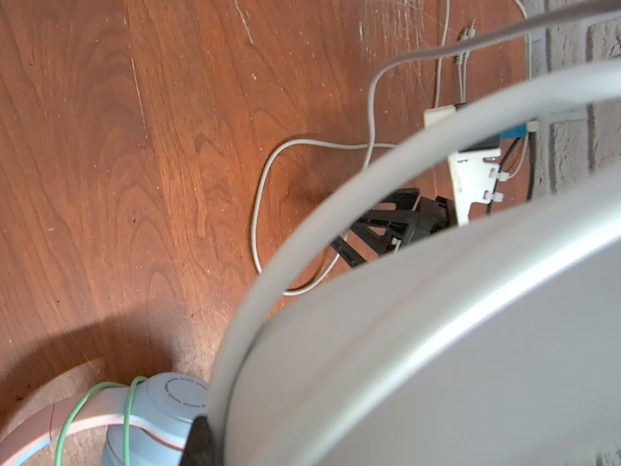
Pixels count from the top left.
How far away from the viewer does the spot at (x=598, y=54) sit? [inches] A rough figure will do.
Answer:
25
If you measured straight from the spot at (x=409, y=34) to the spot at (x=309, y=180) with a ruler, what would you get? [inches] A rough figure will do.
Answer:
8
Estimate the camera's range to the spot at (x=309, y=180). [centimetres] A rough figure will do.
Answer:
37
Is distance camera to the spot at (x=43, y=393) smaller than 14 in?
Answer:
yes
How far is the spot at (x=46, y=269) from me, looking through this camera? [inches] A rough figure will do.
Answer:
9
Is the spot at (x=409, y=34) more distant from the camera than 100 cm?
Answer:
no
